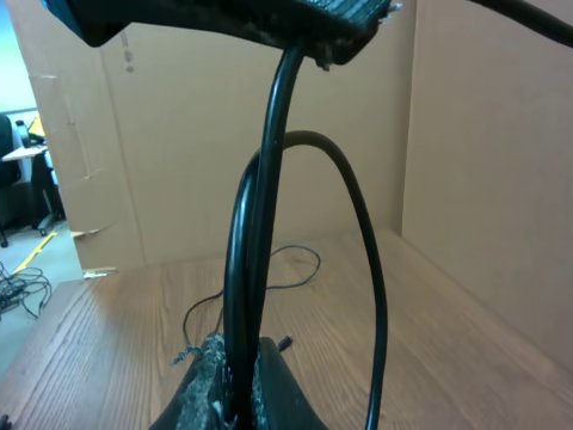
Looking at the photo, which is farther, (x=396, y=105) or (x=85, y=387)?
(x=396, y=105)

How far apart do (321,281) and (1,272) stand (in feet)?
10.50

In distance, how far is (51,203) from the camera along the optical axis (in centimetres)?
381.9

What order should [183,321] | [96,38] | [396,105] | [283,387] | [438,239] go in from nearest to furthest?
[283,387] → [96,38] → [183,321] → [438,239] → [396,105]

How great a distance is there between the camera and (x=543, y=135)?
1.762 ft

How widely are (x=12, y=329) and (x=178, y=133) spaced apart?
2.25 meters

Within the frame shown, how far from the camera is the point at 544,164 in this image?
540 mm

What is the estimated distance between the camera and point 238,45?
0.79 m

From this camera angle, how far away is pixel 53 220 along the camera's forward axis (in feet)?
12.66

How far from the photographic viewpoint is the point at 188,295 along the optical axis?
30.54 inches

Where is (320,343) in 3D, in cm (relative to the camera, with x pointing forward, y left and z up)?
(62.4, -5.3, -20.4)

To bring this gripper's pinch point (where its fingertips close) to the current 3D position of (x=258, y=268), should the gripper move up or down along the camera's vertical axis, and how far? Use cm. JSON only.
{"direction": "up", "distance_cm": 2.3}

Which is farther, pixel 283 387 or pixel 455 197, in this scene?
pixel 455 197

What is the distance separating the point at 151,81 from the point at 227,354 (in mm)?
811

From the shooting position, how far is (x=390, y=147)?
0.94 meters

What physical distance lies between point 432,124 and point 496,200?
8.22 inches

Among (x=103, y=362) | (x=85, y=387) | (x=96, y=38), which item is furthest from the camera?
(x=103, y=362)

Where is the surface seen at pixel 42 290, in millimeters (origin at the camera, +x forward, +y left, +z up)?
(2663, 1783, -556)

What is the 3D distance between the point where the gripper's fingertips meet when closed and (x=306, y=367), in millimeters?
519

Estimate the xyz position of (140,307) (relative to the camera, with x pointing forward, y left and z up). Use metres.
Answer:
(0.750, 0.293, -0.185)

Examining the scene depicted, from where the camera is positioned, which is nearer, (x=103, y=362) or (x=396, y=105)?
(x=103, y=362)

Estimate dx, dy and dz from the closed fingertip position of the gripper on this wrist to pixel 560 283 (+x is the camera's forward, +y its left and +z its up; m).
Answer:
(0.446, -0.367, -0.056)

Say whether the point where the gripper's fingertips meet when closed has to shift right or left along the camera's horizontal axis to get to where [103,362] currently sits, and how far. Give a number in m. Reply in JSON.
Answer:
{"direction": "left", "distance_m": 0.290}

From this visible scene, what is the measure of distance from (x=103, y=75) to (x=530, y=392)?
885 mm

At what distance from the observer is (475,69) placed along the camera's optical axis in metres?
0.64

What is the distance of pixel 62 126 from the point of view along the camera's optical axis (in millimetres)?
773

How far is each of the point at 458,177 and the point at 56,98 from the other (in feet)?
2.62
